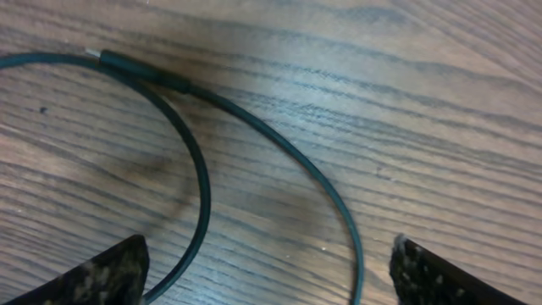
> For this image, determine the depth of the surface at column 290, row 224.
~14.1 centimetres
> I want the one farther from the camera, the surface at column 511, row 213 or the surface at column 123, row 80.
the surface at column 511, row 213
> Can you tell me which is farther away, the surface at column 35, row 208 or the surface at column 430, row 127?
the surface at column 430, row 127
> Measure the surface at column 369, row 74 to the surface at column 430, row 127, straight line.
~4.5 centimetres
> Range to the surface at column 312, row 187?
~14.0 centimetres
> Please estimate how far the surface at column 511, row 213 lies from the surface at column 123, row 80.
~22.1 centimetres
